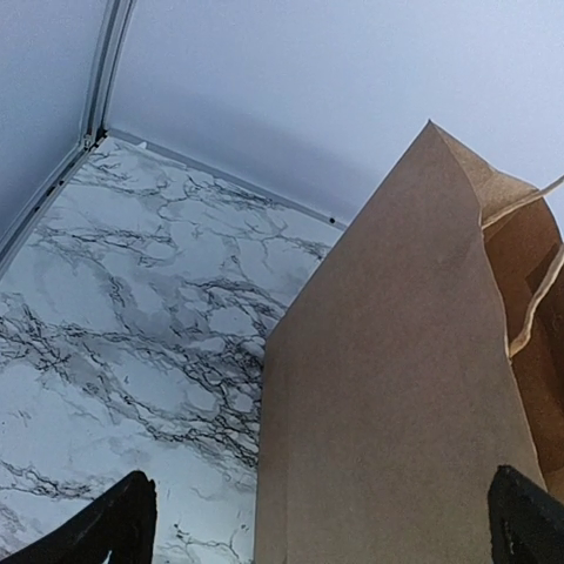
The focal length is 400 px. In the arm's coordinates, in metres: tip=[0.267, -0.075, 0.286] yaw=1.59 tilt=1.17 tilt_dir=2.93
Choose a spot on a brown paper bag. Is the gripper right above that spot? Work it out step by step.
Brown paper bag: pixel (395, 408)
Going straight down, the gripper lands at: (167, 530)
Error right in the picture ≈ 0.073 m
Error up in the picture ≈ 0.058 m
Picture right, in the arm's axes = (cos(yaw), sin(yaw)) = (cos(1.59), sin(1.59)) = (-0.019, 1.000)
Picture up, in the arm's axes = (-sin(yaw), cos(yaw)) = (-1.000, -0.019)
Move = error right × picture right + error up × picture up = 0.073 × (-0.019, 1.000) + 0.058 × (-1.000, -0.019) = (-0.059, 0.072) m
New position = tip + move = (0.267, -0.075) + (-0.059, 0.072) = (0.208, -0.003) m
Distance to move = √((-0.059)² + 0.072²) = 0.093 m
Lined up (within 0.02 m)? 0.093 ≥ 0.02, so no
